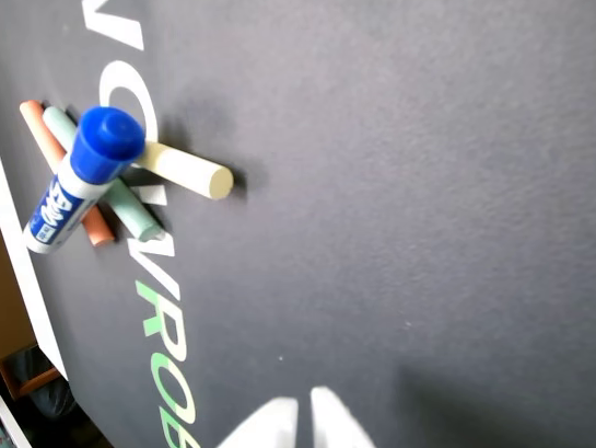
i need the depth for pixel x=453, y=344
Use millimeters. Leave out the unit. 84
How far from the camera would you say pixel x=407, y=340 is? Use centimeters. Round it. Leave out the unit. 9
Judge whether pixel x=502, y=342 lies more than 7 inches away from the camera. No.
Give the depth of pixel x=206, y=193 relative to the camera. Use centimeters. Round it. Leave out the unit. 11
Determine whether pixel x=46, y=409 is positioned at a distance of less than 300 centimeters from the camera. Yes.
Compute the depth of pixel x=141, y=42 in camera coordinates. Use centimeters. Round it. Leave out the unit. 12
